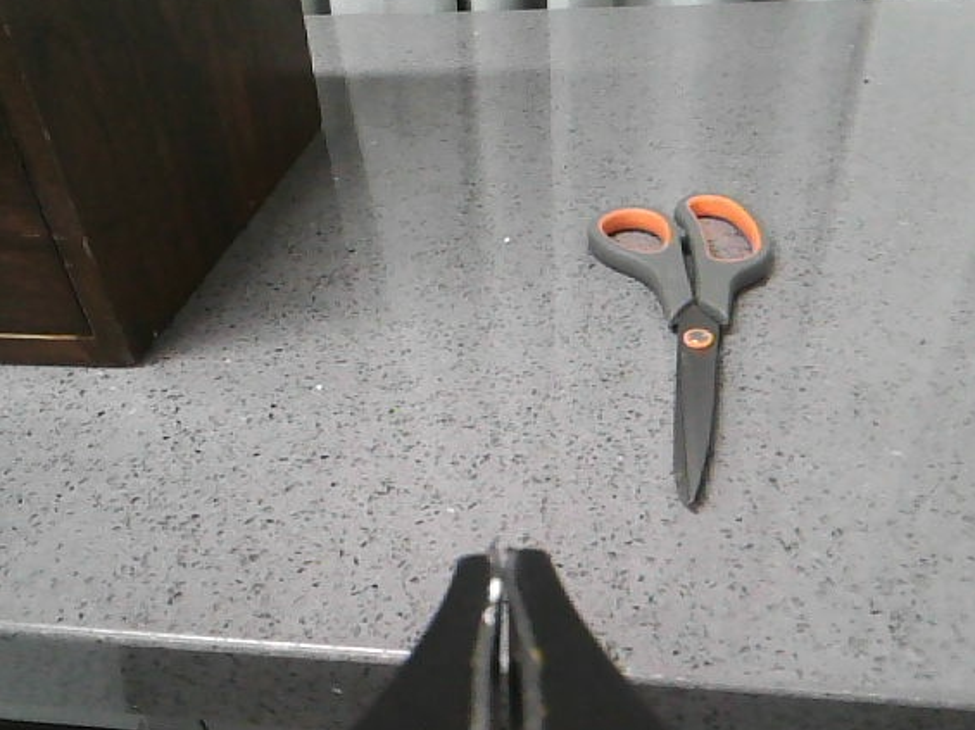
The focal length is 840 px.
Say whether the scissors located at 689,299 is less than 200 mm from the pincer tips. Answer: no
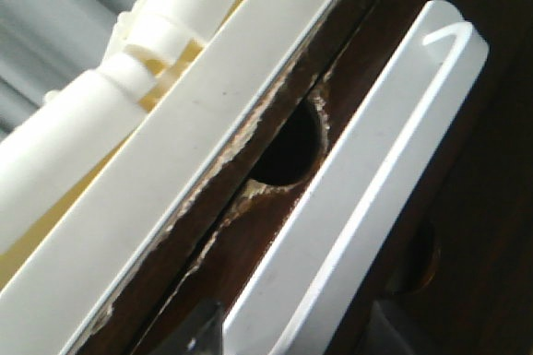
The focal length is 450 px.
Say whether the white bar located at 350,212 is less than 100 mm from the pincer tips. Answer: yes
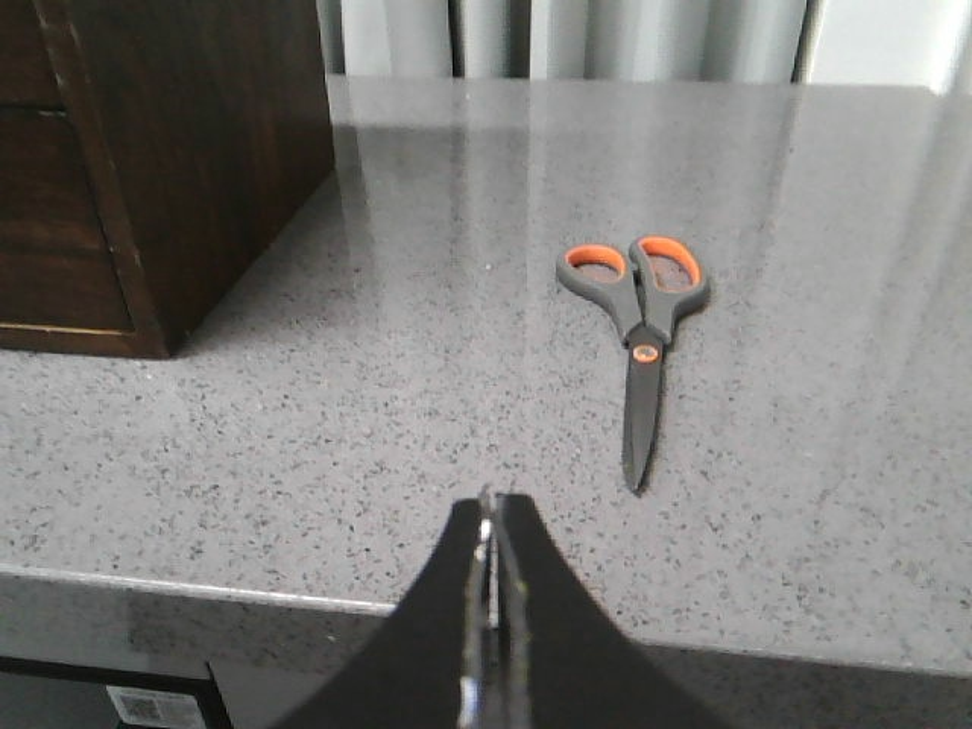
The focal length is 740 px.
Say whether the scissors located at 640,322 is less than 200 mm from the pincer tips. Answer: no
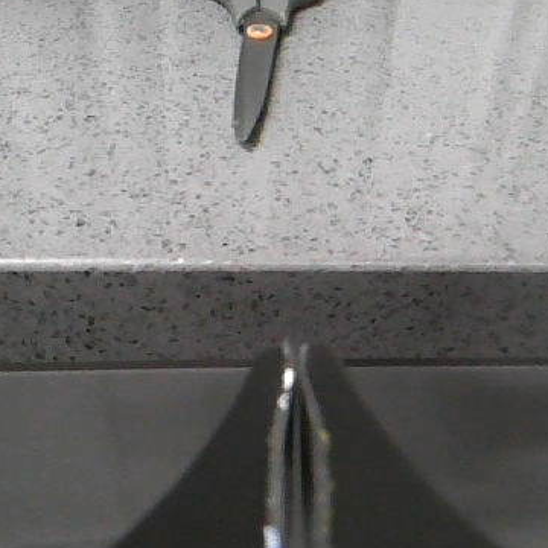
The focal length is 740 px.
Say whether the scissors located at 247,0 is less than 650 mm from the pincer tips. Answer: yes
